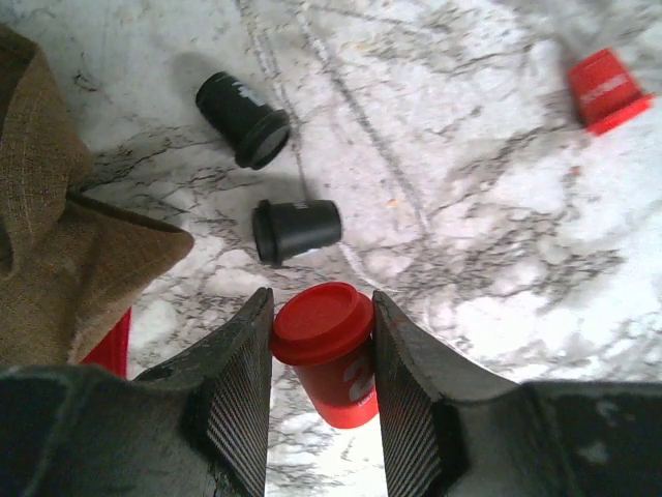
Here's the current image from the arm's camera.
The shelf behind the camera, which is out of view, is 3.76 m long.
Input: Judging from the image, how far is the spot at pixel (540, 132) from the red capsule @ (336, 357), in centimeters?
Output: 21.2 cm.
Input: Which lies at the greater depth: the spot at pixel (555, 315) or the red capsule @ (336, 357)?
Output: The spot at pixel (555, 315).
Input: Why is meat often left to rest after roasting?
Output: Resting helps the meat keep its juices when it is cut.
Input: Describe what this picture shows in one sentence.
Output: A black gripper has a small red capsule between its fingers above a marble-patterned surface, with two black capsules, another red one and some brown fabric nearby.
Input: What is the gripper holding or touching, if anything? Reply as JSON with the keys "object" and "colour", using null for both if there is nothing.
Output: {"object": "capsule", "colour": "red"}
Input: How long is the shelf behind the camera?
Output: The shelf is 3.76 m long.
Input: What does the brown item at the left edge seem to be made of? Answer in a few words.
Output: Coarse woven fabric, like burlap
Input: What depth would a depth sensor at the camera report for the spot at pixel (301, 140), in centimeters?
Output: 22.7 cm.
